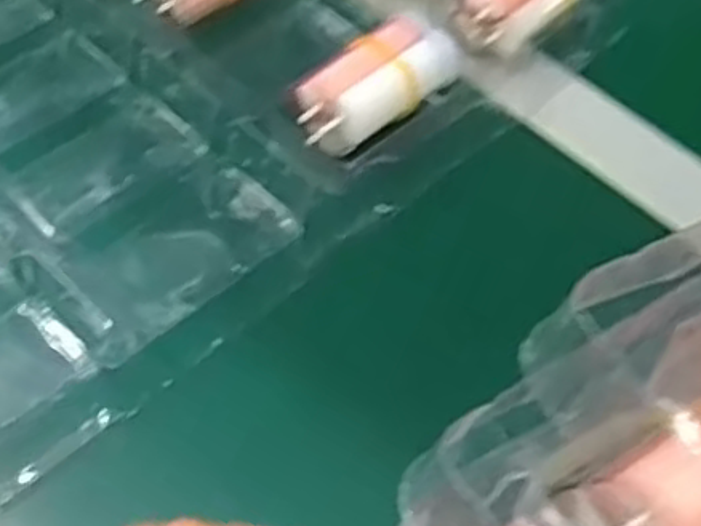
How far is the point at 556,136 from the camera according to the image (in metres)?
0.424

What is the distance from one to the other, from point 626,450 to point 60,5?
30.2 centimetres

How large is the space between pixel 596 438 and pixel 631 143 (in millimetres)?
236

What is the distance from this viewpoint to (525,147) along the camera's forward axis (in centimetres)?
42.2

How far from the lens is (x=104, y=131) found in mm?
371

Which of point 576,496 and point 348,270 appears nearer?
point 576,496

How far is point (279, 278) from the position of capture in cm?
34.9

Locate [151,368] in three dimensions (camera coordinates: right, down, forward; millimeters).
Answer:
(-68, 36, 317)

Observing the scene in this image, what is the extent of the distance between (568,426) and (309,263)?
152 millimetres

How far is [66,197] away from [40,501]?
0.113 meters

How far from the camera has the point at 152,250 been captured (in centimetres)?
34.6

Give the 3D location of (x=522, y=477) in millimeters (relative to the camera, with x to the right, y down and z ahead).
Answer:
(37, 48, 222)

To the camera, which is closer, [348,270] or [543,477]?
[543,477]

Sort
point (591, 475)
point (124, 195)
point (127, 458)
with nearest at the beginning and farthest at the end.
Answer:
point (591, 475)
point (127, 458)
point (124, 195)

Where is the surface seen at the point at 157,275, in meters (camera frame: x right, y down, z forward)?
(-0.070, 0.005, 0.338)

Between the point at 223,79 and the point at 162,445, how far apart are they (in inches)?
6.19

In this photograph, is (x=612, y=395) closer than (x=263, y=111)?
Yes

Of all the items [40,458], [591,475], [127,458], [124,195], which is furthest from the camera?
[124,195]

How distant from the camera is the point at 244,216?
14.43 inches

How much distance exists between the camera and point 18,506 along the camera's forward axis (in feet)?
0.945

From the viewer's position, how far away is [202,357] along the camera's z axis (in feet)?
1.072

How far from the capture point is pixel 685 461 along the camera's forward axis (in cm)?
22.1

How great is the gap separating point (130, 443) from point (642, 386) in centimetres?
17.0
